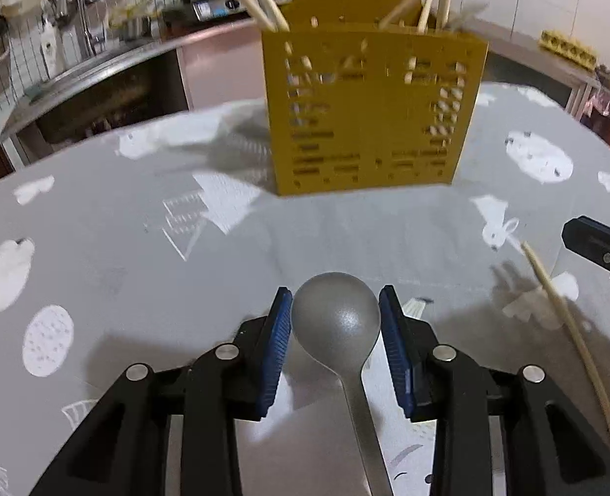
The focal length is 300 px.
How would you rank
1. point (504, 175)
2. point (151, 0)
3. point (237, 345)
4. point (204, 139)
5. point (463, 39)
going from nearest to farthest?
point (237, 345)
point (463, 39)
point (504, 175)
point (204, 139)
point (151, 0)

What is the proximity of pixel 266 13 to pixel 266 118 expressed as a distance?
16.6 centimetres

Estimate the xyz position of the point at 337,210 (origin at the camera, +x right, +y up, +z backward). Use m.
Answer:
(0.024, 0.027, -0.224)

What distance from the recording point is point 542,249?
0.616ft

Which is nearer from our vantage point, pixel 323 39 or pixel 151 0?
pixel 323 39

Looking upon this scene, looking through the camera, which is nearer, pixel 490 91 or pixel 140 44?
pixel 490 91

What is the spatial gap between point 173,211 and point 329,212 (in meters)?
0.125

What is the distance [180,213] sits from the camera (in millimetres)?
226

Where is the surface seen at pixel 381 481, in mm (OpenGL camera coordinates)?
(26, -92, -90)

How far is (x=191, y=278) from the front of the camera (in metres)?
0.191

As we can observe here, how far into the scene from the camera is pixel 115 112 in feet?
2.577

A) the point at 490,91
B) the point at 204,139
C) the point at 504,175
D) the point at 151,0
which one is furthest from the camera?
the point at 151,0

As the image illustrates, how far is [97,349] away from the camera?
15.7 cm

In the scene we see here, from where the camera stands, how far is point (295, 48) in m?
0.148

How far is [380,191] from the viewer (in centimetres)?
23.6

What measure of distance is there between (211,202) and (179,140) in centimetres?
11.1

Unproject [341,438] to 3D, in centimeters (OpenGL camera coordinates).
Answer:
(1.5, -9.4, -12.8)

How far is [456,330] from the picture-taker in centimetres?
15.9

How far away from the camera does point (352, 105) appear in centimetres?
18.2

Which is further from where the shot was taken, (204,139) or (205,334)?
(204,139)

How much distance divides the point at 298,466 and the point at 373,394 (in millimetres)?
54

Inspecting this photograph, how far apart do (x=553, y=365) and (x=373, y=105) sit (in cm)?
20.9

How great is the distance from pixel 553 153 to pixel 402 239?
0.266 metres
